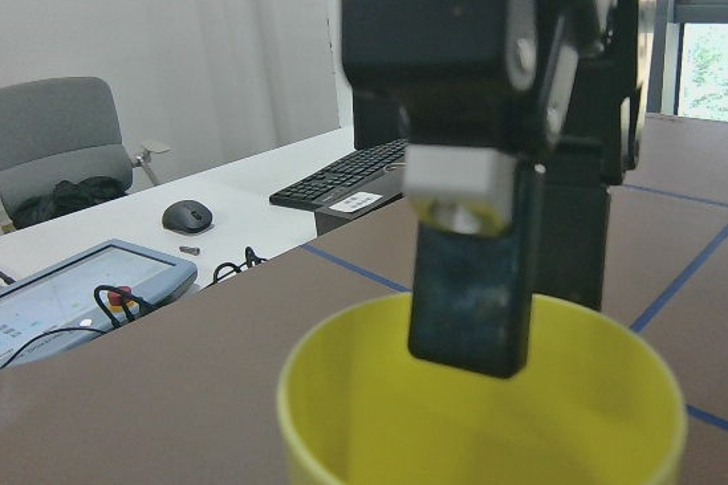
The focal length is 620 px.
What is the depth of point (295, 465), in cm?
10.4
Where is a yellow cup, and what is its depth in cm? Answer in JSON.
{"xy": [382, 423], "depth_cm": 13.8}
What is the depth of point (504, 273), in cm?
11.7
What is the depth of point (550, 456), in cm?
13.8
